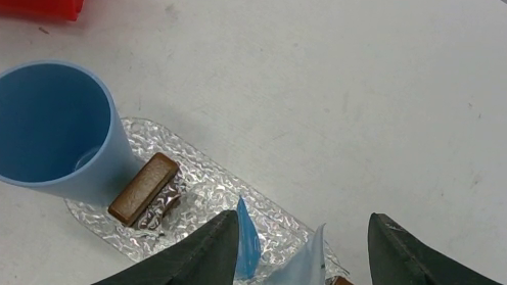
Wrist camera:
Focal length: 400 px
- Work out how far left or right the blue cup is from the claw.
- left: 20.7cm
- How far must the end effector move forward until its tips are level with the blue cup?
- ~15.1cm
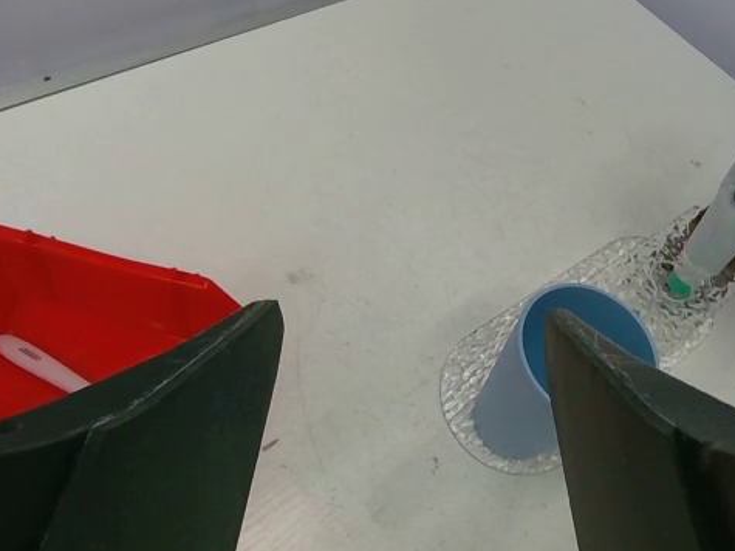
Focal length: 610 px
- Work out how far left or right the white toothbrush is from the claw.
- left: 25.9cm
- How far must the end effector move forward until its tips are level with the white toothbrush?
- ~10.6cm
